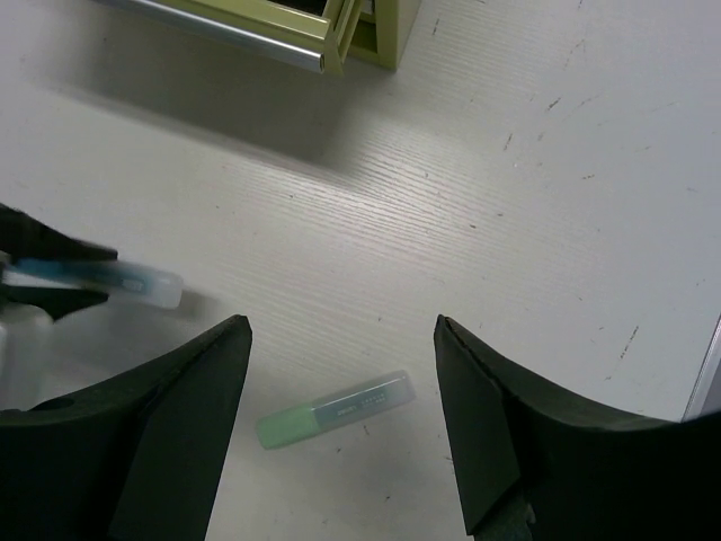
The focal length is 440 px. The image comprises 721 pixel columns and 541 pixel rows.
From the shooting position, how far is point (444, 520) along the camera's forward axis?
0.329m

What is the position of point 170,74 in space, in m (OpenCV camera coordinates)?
(-0.151, -0.160, 0.347)

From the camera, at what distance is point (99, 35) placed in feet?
1.150

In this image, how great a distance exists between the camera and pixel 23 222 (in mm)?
184

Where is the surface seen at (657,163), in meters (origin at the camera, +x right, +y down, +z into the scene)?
(0.219, -0.084, 0.323)

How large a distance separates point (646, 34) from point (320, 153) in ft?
0.847

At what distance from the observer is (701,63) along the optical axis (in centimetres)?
32.2

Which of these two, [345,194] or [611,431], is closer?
[611,431]

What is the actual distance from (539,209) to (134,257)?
1.030 ft

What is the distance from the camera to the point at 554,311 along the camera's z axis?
32.6 centimetres

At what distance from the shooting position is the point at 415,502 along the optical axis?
330 mm

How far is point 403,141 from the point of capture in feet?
1.098

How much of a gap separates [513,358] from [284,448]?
0.186m

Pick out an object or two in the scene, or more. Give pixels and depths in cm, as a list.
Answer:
- pale green stick [335,410]: 32.3 cm
- blue marker [112,280]: 28.2 cm

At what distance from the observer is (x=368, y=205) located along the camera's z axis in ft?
1.101

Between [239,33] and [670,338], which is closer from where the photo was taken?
[239,33]

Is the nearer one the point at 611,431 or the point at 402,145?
the point at 611,431

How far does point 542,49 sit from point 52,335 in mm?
442
